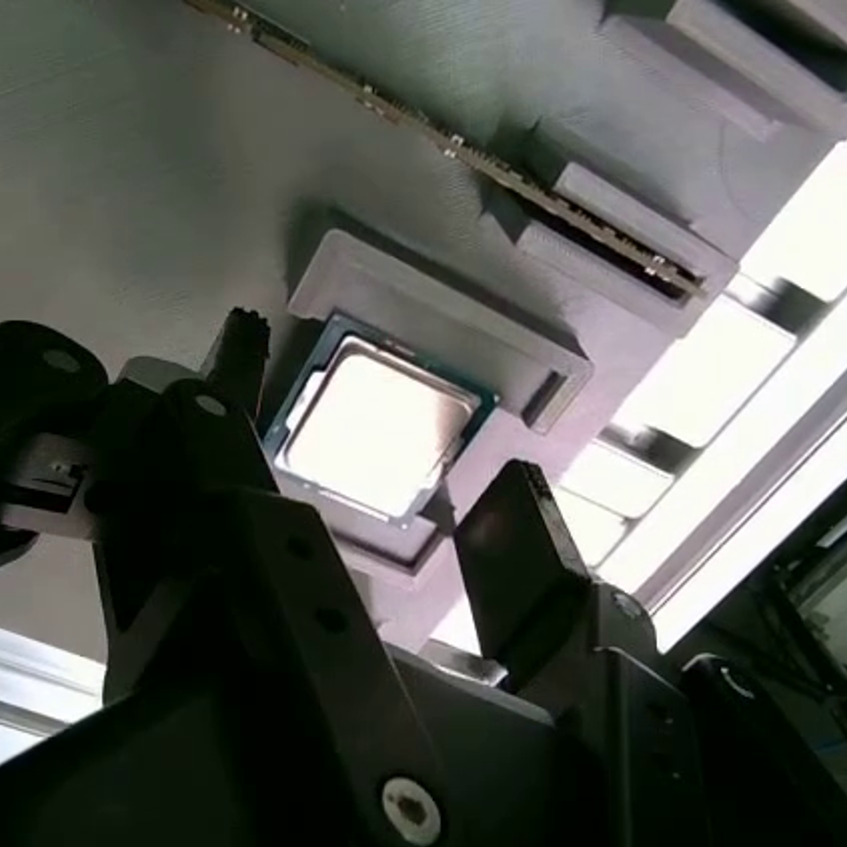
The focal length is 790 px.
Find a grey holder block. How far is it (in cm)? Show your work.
Location: (491, 341)
Opposite edges: (308, 263), (578, 391)
Apparent size = sqrt((578 - 308)^2 + (391 - 263)^2) = 299 px
Real size ≈ 5.8 cm
Distance = focal length * real size / apparent size = 790 * 5.8 / 299 = 15.3 cm
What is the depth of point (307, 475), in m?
0.162
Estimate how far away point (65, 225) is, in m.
0.148
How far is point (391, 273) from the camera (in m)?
0.141
